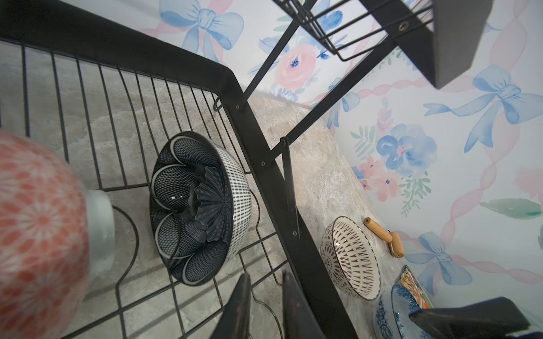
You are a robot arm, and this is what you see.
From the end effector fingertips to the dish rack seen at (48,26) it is 276 mm.
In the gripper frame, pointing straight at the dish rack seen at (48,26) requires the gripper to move up.
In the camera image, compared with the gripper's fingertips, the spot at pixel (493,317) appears lower.
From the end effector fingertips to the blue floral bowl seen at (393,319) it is 301 mm.
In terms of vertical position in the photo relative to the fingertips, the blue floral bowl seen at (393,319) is further down.
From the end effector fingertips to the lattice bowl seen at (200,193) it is 120 mm.
